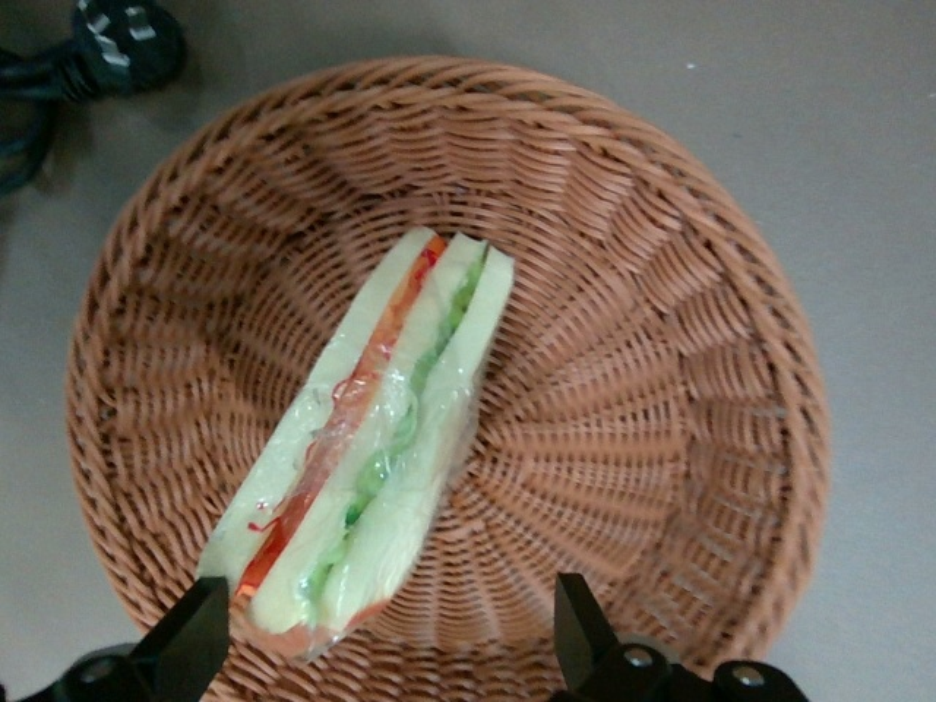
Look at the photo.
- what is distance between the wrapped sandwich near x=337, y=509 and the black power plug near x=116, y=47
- 20.6 cm
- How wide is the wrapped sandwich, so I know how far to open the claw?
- 5.3 cm
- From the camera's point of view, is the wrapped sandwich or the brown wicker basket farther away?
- The brown wicker basket
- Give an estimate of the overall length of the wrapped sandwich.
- 15.2 cm
